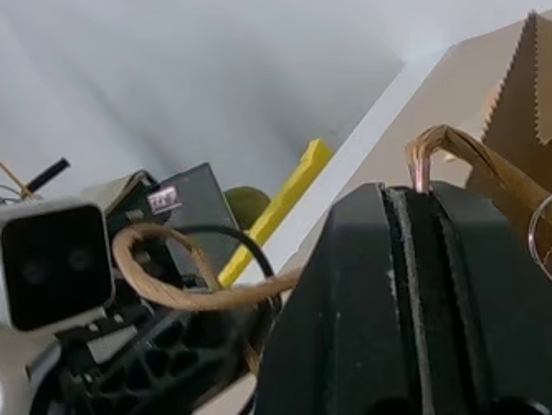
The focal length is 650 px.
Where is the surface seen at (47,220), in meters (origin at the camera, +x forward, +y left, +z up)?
(0.230, 0.077, -0.004)

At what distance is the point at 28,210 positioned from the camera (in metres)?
0.228

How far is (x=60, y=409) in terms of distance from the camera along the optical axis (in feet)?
0.710

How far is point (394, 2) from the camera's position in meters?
0.888

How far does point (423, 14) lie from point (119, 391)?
787 millimetres

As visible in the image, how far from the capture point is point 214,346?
181 millimetres

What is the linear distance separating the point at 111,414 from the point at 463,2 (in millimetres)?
755

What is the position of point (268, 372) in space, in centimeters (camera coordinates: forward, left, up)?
(6.4, 0.1, -1.6)

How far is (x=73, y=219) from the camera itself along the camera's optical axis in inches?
9.30

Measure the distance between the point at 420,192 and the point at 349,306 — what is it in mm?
24

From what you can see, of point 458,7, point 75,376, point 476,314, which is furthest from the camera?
point 458,7

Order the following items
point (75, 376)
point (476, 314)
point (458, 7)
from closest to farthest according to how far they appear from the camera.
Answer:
point (476, 314), point (75, 376), point (458, 7)

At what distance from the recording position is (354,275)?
0.224ft

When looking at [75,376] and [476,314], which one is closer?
[476,314]

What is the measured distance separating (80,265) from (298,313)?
18.4 cm

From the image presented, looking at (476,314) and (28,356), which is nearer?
(476,314)

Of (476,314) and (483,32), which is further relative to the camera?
(483,32)

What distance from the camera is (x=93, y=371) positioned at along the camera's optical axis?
209 millimetres

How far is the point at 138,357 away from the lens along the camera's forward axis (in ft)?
0.646

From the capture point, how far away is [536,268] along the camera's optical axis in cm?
6.9

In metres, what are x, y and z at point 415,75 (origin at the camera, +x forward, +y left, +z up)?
(0.892, -0.196, 0.186)

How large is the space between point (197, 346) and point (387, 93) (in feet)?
2.621
